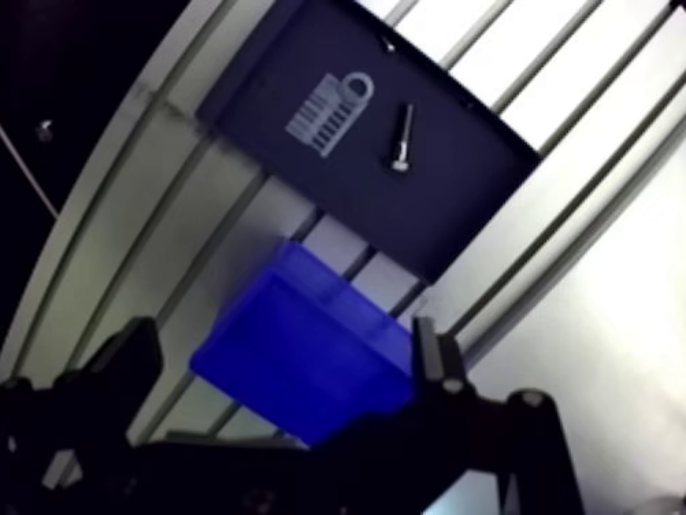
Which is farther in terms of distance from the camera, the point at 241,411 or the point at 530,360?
the point at 241,411

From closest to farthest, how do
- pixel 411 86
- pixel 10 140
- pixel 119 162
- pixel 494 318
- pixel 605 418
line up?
pixel 411 86, pixel 119 162, pixel 494 318, pixel 605 418, pixel 10 140

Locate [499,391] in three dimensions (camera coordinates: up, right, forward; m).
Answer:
(-0.117, 0.136, 0.436)

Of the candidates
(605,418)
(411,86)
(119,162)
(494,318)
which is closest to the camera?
(411,86)

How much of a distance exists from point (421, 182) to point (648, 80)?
204mm

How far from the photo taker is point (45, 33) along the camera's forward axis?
1.228m

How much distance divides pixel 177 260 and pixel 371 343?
0.172 meters

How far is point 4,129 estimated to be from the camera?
1321 millimetres

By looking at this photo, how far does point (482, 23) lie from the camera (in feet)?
1.127

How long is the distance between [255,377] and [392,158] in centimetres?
19.7

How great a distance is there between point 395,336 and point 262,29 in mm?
239

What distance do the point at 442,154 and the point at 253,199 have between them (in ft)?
0.472

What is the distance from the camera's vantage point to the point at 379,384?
0.440 meters

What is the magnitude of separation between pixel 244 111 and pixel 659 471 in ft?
1.866

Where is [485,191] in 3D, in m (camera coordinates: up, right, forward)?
(0.050, 0.105, 0.377)

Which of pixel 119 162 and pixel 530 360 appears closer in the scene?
pixel 119 162

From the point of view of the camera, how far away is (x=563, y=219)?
39.4 centimetres

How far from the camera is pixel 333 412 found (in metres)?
0.445

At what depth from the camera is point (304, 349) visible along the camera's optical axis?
0.434m

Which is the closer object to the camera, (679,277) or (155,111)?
(155,111)

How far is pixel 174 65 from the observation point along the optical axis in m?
0.352

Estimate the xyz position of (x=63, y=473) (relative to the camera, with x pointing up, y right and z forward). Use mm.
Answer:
(-243, -325, 503)

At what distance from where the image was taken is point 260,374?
40.7cm
